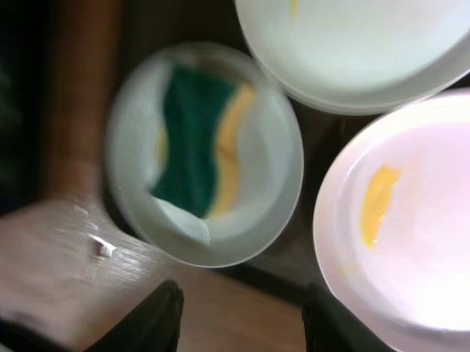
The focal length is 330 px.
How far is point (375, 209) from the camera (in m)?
0.263
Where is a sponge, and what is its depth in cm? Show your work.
Pixel: (208, 101)
Edge pixels: (188, 211), (214, 74)
Size in pixels = sqrt((214 - 188)**2 + (211 - 74)**2) = 139 px
True size ~ 12.5 cm
Depth = focal length * true size / size in pixels = 330 * 12.5 / 139 = 29.7 cm
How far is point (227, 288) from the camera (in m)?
0.326
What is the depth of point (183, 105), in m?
0.284
